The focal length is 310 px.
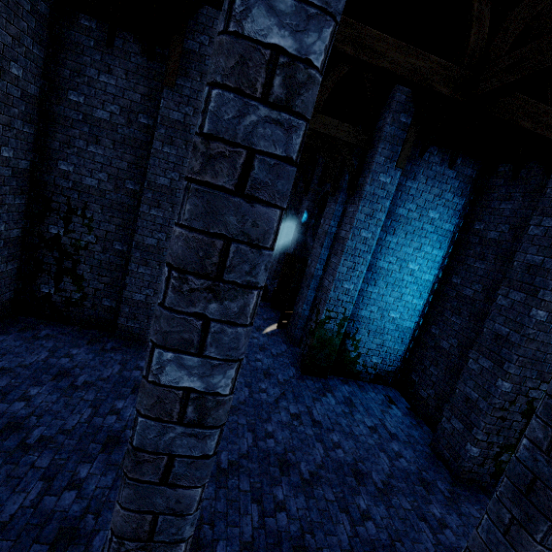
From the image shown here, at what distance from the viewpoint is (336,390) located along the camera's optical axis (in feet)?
29.1

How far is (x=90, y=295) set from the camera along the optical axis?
8.07 meters

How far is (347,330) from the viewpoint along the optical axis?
9.33m

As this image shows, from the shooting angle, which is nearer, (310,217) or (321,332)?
(321,332)

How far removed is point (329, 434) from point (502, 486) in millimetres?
4600

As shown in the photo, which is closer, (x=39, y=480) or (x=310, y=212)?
(x=39, y=480)

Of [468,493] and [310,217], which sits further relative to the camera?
[310,217]

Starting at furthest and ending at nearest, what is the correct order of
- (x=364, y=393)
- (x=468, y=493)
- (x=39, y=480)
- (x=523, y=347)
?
(x=364, y=393) → (x=468, y=493) → (x=523, y=347) → (x=39, y=480)

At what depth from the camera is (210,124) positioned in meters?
1.33

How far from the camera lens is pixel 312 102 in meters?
1.39

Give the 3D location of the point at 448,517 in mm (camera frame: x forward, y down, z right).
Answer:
(5673, 4368, 3123)

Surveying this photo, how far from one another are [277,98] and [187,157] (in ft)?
21.8

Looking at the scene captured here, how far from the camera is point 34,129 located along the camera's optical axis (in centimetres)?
680

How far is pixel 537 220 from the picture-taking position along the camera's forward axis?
20.6 ft

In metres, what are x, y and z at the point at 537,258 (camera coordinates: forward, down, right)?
(6.10, -0.35, 5.14)

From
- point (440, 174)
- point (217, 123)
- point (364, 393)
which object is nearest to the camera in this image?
point (217, 123)

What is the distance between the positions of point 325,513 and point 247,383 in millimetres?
3426

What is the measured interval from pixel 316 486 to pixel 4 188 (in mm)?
8420

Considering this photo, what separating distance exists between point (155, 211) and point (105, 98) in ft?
8.91

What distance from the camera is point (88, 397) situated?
5934mm

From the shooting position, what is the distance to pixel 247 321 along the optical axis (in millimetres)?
1581

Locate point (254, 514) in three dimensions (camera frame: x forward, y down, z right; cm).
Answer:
(467, 356, -32)

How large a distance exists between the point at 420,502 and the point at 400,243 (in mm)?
6009
